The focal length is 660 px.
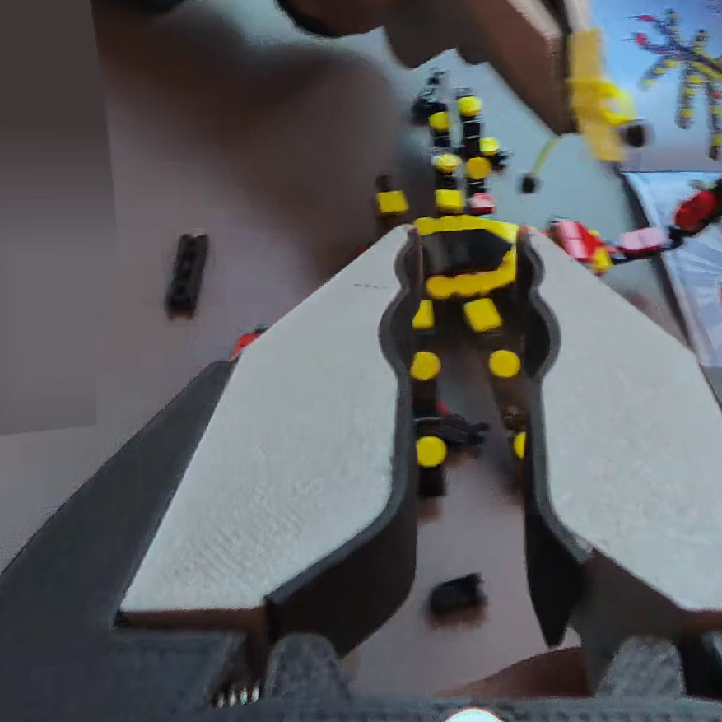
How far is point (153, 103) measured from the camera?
26.7cm

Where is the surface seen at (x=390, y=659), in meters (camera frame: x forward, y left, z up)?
(0.172, -0.009, -0.072)

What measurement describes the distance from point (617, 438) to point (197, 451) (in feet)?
0.169

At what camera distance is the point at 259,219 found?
0.787 ft

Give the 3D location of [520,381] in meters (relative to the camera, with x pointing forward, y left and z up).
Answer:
(0.198, -0.049, -0.005)

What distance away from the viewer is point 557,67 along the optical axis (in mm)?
167

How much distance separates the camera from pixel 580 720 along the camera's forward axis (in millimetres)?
53

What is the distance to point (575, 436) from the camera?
81mm

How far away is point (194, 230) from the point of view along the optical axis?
0.237 meters

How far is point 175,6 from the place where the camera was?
0.970ft

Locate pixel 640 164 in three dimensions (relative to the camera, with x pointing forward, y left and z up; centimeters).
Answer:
(25.3, -11.6, 8.3)

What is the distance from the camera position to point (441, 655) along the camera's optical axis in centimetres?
17.2

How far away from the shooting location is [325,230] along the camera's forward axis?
23.8cm
